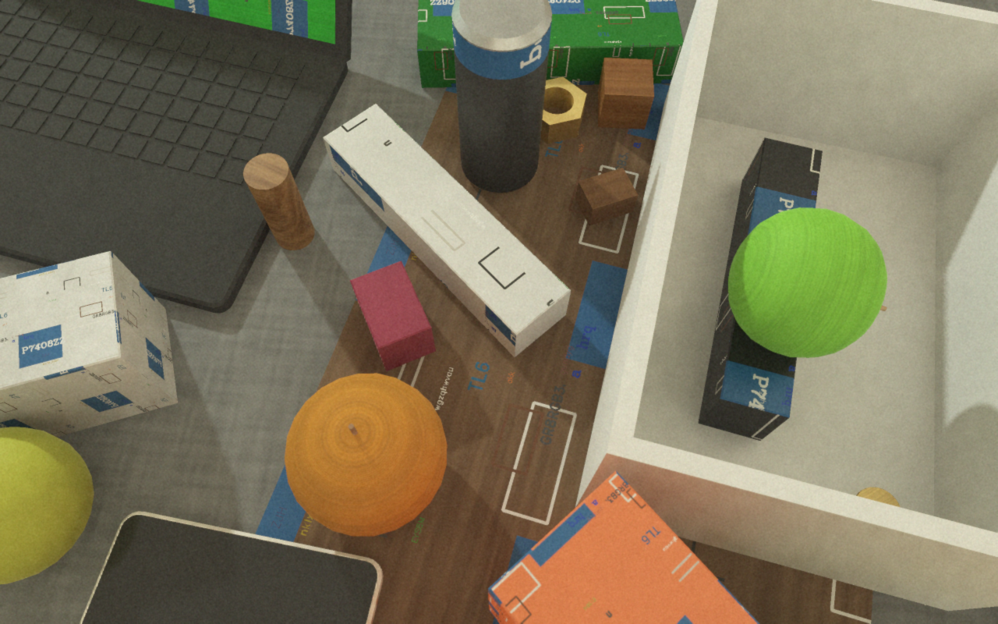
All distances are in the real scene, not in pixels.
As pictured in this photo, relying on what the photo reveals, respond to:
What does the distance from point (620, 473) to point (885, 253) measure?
275 mm

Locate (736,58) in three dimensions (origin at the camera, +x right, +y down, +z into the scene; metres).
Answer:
(0.152, -0.163, 0.457)

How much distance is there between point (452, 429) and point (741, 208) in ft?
0.762

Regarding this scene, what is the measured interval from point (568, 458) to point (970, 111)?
332 millimetres

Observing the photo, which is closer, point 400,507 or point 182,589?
point 400,507

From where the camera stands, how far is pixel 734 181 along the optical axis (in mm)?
487

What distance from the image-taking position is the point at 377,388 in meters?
0.351

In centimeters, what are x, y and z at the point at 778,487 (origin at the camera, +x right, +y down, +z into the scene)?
(11.0, 6.9, 28.1)

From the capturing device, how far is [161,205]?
18.27 inches

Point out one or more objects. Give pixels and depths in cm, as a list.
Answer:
- block (394, 315): 40.4 cm
- nut (565, 101): 50.8 cm

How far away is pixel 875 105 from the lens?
0.461 meters

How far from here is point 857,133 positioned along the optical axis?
486 millimetres

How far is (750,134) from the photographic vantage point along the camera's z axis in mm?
505

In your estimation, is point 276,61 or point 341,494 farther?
point 276,61

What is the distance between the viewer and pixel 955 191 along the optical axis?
1.502 ft

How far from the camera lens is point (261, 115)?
496 millimetres

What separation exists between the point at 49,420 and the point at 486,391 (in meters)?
0.240

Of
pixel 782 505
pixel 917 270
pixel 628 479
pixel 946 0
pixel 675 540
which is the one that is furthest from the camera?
pixel 946 0
